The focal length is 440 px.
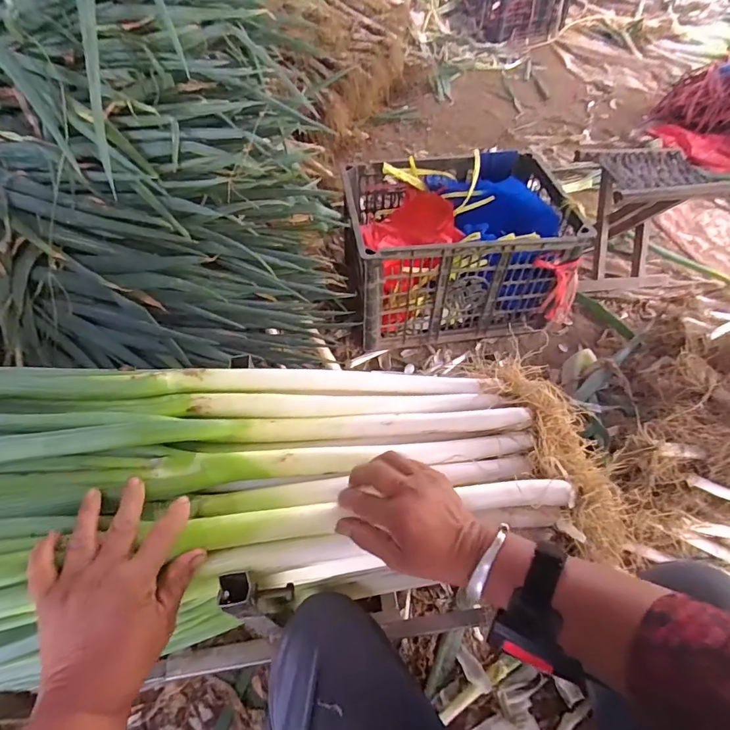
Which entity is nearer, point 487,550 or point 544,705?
point 487,550

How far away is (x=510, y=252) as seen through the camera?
89.6 cm

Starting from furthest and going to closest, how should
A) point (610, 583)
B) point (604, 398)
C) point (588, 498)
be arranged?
point (604, 398) > point (588, 498) > point (610, 583)

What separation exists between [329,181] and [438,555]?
49.74 inches

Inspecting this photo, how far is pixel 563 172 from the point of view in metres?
1.596

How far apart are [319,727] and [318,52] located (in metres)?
1.776

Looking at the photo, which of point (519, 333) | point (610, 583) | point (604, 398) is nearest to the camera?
point (610, 583)

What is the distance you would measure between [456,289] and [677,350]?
19.06 inches

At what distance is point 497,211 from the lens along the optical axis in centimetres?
101.1

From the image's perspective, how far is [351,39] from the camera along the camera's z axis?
64.69 inches

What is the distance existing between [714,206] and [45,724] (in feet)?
6.349

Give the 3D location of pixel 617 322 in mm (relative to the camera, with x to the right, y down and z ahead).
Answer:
(630, -106, 1109)

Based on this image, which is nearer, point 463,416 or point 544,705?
point 463,416

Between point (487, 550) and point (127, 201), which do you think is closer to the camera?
point (487, 550)

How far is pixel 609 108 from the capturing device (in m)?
1.880

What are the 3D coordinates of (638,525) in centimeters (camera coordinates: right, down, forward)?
(44.4, 26.0, 72.1)

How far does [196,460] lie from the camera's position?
0.415 meters

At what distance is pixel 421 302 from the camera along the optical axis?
99.9cm

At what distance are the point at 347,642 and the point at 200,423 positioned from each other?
252 millimetres

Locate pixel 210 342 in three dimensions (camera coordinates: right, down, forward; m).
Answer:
(-0.263, -0.037, 0.753)

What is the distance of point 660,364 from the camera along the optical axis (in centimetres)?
95.8

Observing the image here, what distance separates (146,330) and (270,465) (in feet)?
1.402

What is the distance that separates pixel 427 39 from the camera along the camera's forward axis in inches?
88.12
